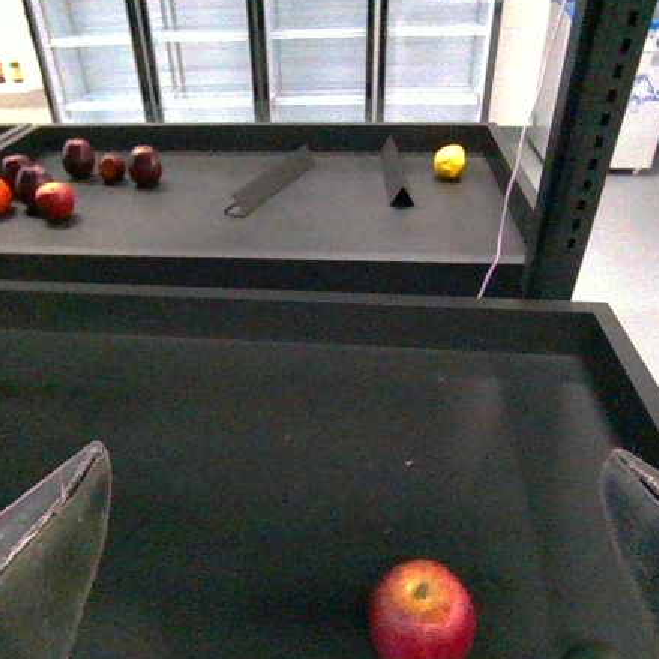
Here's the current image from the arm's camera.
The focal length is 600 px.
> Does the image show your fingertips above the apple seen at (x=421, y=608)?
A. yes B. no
A
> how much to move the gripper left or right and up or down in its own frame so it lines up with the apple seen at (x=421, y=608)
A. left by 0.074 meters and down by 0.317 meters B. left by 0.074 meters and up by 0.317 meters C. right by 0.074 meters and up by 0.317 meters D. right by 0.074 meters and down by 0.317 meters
D
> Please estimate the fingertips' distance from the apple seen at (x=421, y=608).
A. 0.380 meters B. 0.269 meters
A
